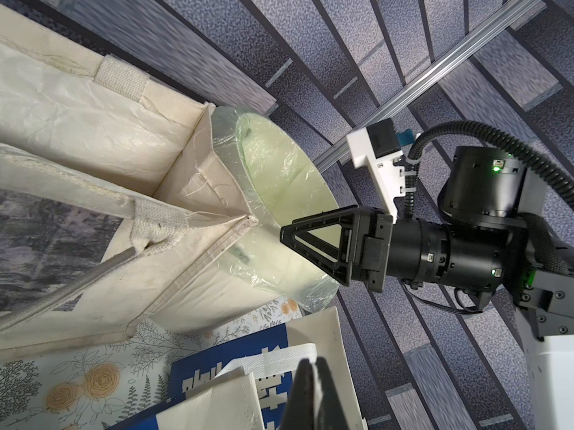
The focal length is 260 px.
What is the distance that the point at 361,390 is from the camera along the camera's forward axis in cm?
72.1

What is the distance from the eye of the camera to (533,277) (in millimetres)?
194

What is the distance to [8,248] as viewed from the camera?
0.756 ft

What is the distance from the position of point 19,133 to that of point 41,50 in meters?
0.071

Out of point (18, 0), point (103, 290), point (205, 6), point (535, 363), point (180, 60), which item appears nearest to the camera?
point (535, 363)

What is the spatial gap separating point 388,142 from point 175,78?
401 mm

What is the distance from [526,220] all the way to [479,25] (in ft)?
2.244

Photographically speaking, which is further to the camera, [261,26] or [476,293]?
[261,26]

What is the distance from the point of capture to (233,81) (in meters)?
0.524

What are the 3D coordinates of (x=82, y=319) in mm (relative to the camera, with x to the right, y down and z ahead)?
(-238, 116, 332)

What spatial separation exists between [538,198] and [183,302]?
1.389 feet

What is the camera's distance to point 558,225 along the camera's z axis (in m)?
0.520

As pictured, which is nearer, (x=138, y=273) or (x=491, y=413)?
(x=138, y=273)

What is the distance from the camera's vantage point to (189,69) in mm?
473

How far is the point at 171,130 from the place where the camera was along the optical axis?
311mm

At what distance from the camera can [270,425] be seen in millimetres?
316

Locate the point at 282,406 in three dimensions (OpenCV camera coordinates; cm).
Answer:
(-0.4, 21.9, 32.3)

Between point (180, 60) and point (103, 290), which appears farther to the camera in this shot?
point (180, 60)

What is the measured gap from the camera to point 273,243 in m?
0.306

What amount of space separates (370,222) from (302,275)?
0.454 feet

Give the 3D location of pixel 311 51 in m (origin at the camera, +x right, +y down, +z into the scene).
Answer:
(0.051, -0.306, 0.535)

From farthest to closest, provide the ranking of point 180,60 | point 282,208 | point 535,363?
1. point 282,208
2. point 180,60
3. point 535,363

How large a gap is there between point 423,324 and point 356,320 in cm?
18.1
